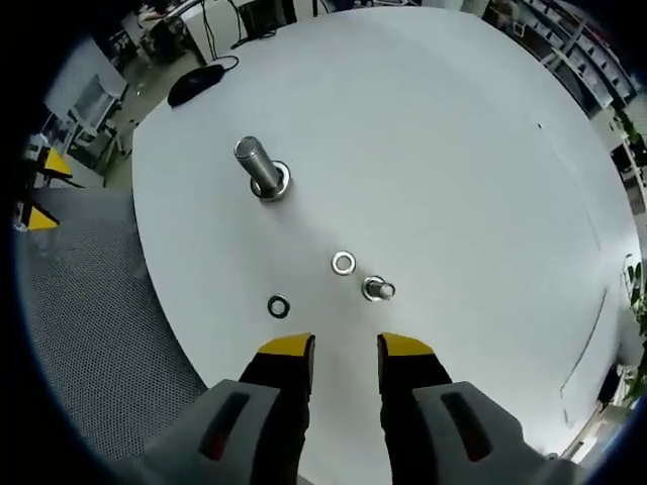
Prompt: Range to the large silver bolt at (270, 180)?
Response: 6 in from the camera.

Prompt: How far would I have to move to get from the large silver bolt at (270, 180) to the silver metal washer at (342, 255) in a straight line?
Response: About 3 in.

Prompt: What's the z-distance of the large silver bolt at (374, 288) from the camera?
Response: Approximately 6 in.

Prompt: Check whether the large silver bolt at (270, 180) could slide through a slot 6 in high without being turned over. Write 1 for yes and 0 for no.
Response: 1

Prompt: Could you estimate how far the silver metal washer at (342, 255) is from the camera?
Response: About 7 in from the camera.

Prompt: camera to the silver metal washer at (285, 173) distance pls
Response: 7 in, roughly.

